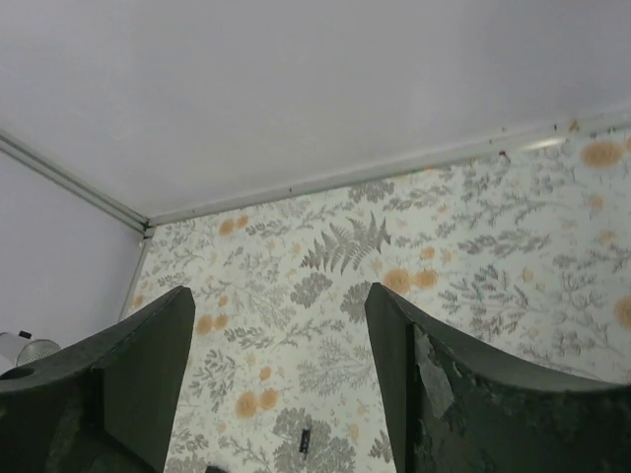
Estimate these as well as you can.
Pixel 51,122 — depth?
737 mm

Tell me the distance from the camera to pixel 16,134.
789 mm

What's the depth to pixel 396,304?
120 mm

What distance separates pixel 565,294 from the camera?
493 mm

Estimate the distance between the camera and pixel 154,209.
982 mm

Quick one: depth of pixel 89,267?
928 mm

Checking: how far is pixel 116,438 from my camera right now?
78 mm

